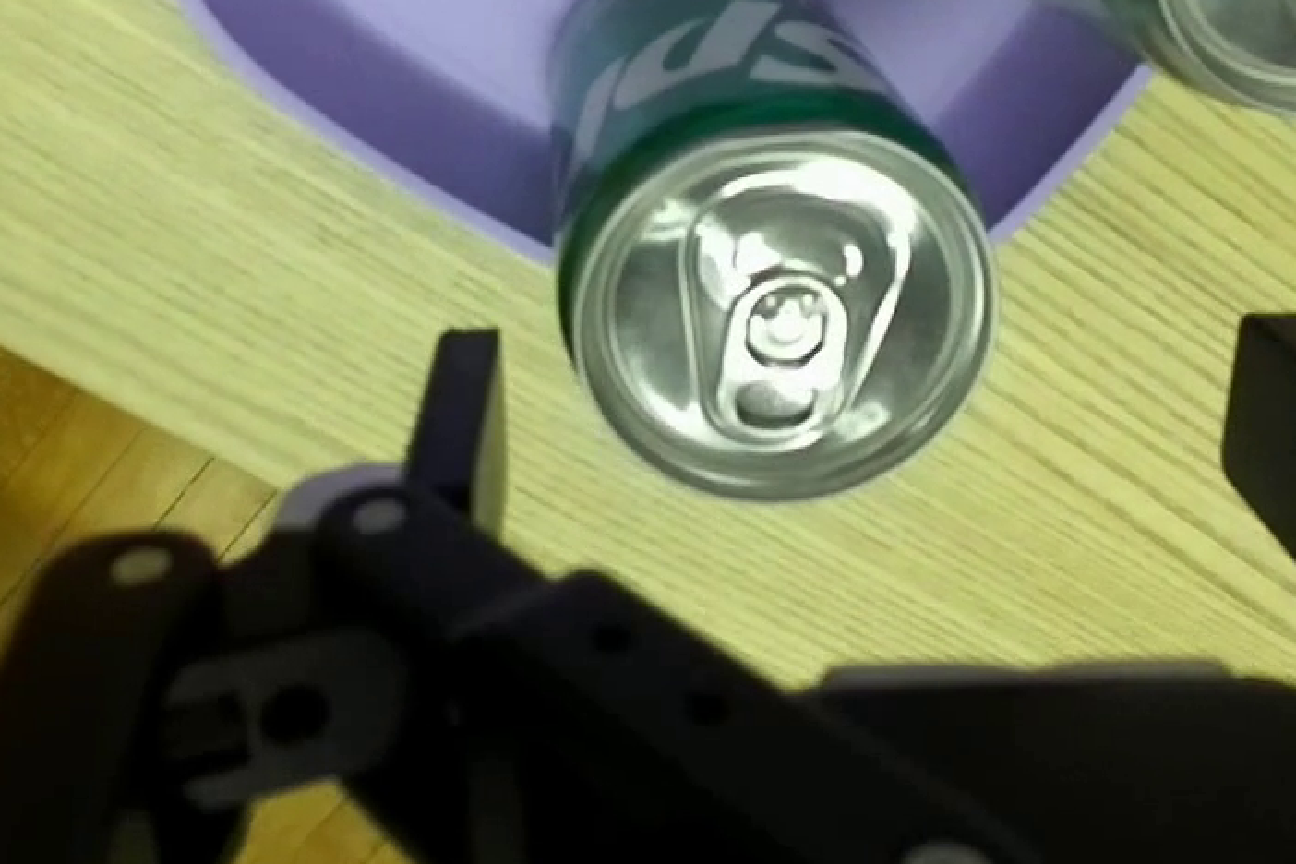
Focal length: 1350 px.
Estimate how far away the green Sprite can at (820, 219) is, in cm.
16.3
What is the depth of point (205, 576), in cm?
10.8
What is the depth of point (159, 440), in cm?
109.6
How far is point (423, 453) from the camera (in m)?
0.129
